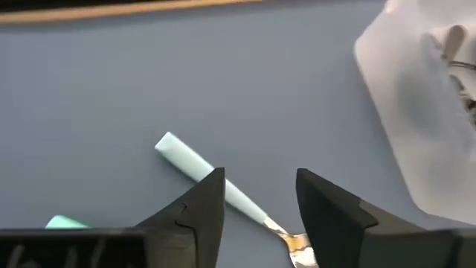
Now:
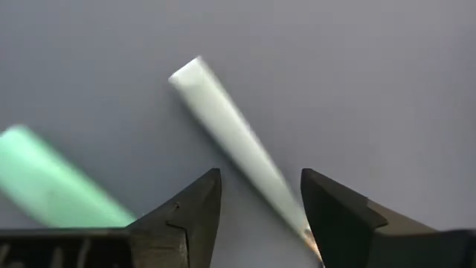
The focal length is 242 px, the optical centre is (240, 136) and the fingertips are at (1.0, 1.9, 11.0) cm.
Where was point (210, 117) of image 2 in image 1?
[187, 166]
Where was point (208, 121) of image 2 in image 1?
[187, 169]
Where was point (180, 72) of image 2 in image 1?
[162, 141]
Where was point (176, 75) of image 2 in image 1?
[160, 143]
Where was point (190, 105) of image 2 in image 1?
[172, 160]
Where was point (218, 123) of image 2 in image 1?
[194, 169]
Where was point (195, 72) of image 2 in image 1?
[171, 140]
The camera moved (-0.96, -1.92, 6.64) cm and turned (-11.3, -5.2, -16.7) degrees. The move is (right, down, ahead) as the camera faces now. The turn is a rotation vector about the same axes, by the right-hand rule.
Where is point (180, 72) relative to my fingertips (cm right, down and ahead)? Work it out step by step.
Match in image 1: (162, 141)
Lens distortion: small, but there's too little parallax to triangulate reliably
Depth by eye ~ 9.6 cm
Right of the camera = (x - centre x) * depth / focal length = (180 - 240) * 9.6 / 242 = -2.4 cm
Down from the camera = (y - centre y) * depth / focal length = (72 - 136) * 9.6 / 242 = -2.5 cm
Offset = (right, down, depth) - fingertips = (-2.4, -2.5, 9.6) - (1.0, 1.9, 11.0) = (-3.4, -4.4, -1.4) cm
Is that point where the fingertips would close? no
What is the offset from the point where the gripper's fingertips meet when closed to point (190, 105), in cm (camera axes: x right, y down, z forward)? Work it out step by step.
Match in image 1: (172, 160)
Lens distortion: small
Corrected for the turn = (172, 160) rotated by (11.3, 5.2, 16.7) degrees = (197, 96)
Parallax in y = 96 - 105 = -9 px, too small to triangulate
Depth by eye ~ 9.8 cm
Right of the camera = (x - centre x) * depth / focal length = (190 - 240) * 9.8 / 242 = -2.0 cm
Down from the camera = (y - centre y) * depth / focal length = (105 - 136) * 9.8 / 242 = -1.3 cm
Offset = (right, down, depth) - fingertips = (-2.0, -1.3, 9.8) - (1.0, 1.9, 11.0) = (-3.0, -3.2, -1.2) cm
Is that point where the fingertips would close? no
